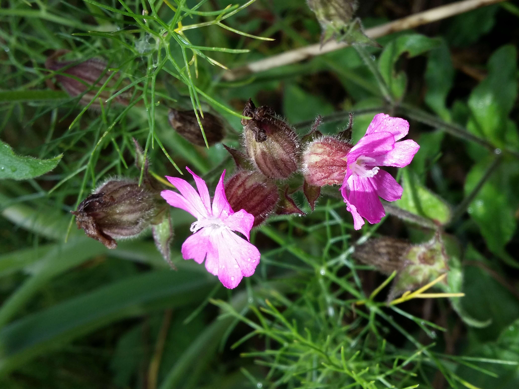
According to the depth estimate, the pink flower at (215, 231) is 11.4 centimeters from the camera.
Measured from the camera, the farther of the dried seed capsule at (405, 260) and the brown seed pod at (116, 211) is the dried seed capsule.
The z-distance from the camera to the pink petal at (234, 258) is 11.0 centimeters.
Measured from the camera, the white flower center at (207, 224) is 11.2 centimeters away.
